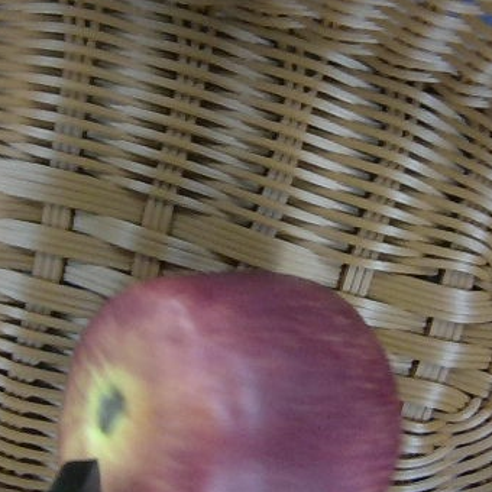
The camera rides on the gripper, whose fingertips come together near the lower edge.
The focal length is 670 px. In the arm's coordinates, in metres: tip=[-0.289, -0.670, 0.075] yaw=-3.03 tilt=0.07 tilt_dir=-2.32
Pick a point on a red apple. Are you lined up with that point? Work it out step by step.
Red apple: at (235, 426)
Where the gripper would land: (301, 472)
Error right in the image ≈ -0.016 m
Error up in the image ≈ 0.014 m
Image right, in the arm's axes = (cos(yaw), sin(yaw)) = (cos(-3.03), sin(-3.03)) = (-0.994, -0.111)
Image up, in the arm's axes = (-sin(yaw), cos(yaw)) = (0.111, -0.994)
Move = error right × image right + error up × image up = -0.016 × (-0.994, -0.111) + 0.014 × (0.111, -0.994) = (0.017, -0.012) m
Goal = tip + move = (-0.289, -0.670) + (0.017, -0.012) = (-0.272, -0.682) m
Distance to move = √(0.017² + (-0.012)²) = 0.021 m
Lined up (within 0.02 m)? 0.021 ≥ 0.02, so no
